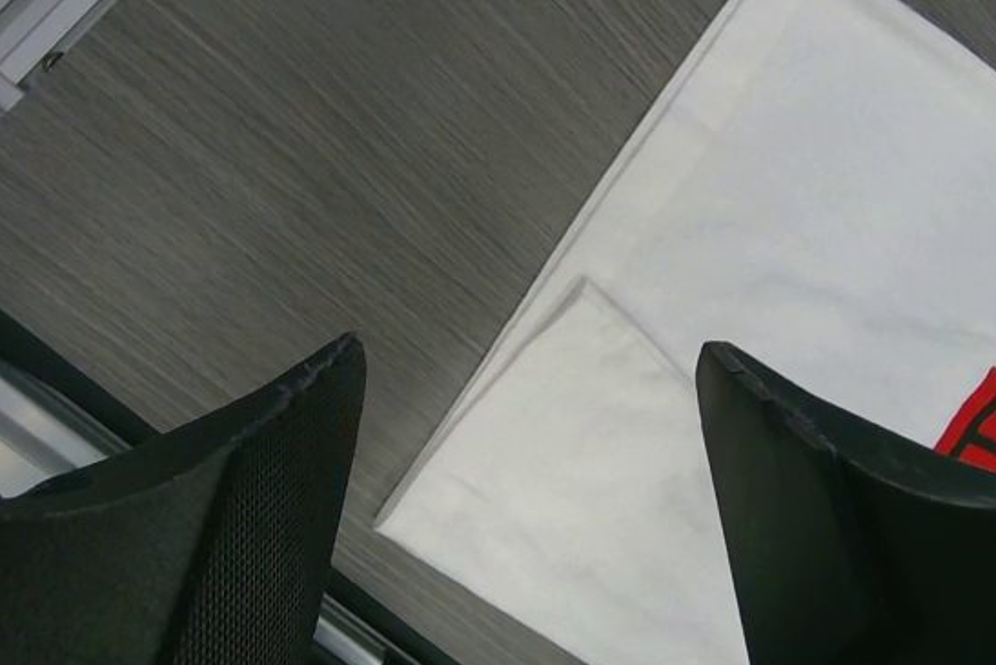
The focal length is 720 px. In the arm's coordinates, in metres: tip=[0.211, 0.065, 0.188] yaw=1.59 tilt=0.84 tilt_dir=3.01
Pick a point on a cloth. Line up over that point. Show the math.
Cloth: pixel (836, 199)
Spot straight below the gripper: (477, 288)
Error right in the picture ≈ 0.174 m
Error up in the picture ≈ 0.041 m
Picture right, in the arm's axes = (cos(yaw), sin(yaw)) = (cos(1.59), sin(1.59)) = (-0.019, 1.000)
Picture up, in the arm's axes = (-sin(yaw), cos(yaw)) = (-1.000, -0.019)
Move = error right · picture right + error up · picture up = 0.174 · (-0.019, 1.000) + 0.041 · (-1.000, -0.019) = (-0.044, 0.173) m
Target = tip + move = (0.211, 0.065) + (-0.044, 0.173) = (0.167, 0.238) m
Length of the move = √((-0.044)² + 0.173²) = 0.179 m
Lined up before the move (within 0.02 m)? 0.179 ≥ 0.02, so no
